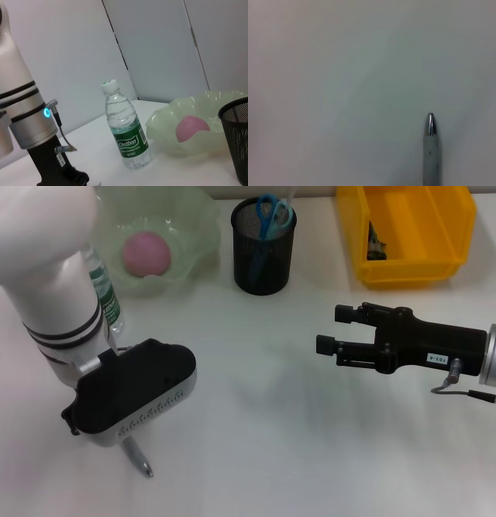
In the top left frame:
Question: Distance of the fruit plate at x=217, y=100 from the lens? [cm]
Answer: approximately 54 cm

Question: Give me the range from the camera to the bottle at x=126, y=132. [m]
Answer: approximately 0.44 m

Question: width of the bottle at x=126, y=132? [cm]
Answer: approximately 6 cm

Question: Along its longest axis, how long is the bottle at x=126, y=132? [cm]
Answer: approximately 18 cm

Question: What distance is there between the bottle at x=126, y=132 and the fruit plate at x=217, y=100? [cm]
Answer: approximately 24 cm

